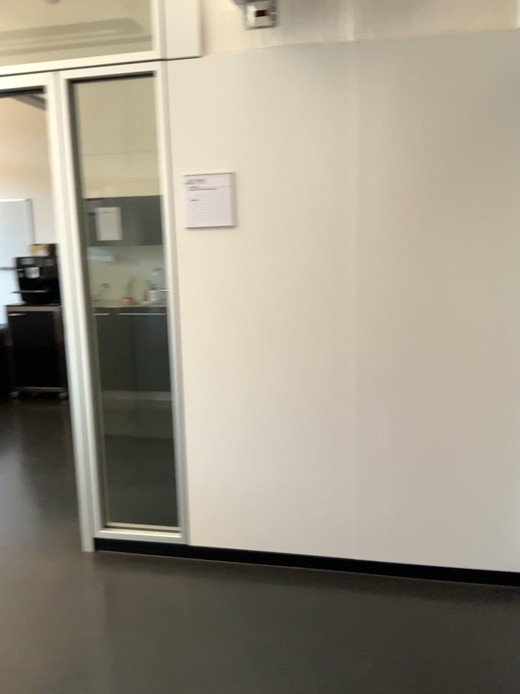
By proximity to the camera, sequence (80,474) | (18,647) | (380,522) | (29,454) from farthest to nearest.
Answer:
(29,454)
(80,474)
(380,522)
(18,647)

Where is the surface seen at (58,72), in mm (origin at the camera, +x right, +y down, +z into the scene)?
(-842, -1143, 2532)

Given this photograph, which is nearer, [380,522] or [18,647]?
[18,647]

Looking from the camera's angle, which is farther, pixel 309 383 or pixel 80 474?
pixel 80 474

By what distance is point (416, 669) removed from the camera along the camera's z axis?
2.03m

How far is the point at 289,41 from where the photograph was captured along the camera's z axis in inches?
91.3

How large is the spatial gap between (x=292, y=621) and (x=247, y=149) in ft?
6.03

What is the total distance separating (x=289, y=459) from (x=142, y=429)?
237cm

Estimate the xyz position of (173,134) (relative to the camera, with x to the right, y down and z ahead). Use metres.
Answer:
(-0.35, -0.86, 2.46)

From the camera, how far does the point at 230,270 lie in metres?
2.51

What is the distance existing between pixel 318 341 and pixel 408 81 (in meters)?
1.04

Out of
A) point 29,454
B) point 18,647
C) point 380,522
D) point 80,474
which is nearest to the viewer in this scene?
point 18,647

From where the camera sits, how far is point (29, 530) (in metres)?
3.09

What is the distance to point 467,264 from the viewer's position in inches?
91.2

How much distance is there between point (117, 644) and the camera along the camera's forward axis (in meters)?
2.20

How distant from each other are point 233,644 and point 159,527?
78 centimetres

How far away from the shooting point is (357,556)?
262 centimetres

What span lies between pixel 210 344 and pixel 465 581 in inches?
56.8

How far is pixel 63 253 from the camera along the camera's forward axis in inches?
104

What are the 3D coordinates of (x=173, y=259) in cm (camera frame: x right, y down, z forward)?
(-36, -37, 253)

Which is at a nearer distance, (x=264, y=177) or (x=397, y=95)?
(x=397, y=95)

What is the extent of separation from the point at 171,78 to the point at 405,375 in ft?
4.97

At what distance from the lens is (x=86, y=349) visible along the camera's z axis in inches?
106
